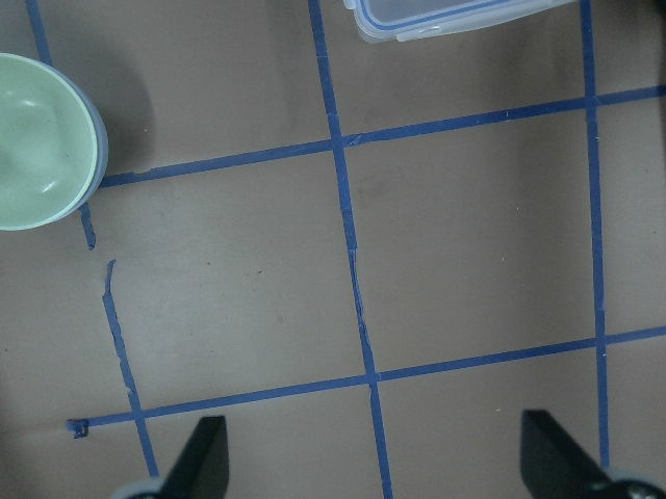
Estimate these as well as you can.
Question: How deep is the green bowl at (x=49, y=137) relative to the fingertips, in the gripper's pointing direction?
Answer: 28.9 cm in the pointing direction.

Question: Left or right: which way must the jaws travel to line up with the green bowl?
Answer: I'd say left.

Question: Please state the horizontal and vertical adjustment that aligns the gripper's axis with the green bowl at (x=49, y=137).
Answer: You'd move 27.0 cm left and 12.7 cm up.

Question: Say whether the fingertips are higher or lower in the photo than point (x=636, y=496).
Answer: In the photo, the fingertips appear higher than point (x=636, y=496).

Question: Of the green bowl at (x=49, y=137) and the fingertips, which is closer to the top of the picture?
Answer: The green bowl at (x=49, y=137) is closer to the top edge than the fingertips.

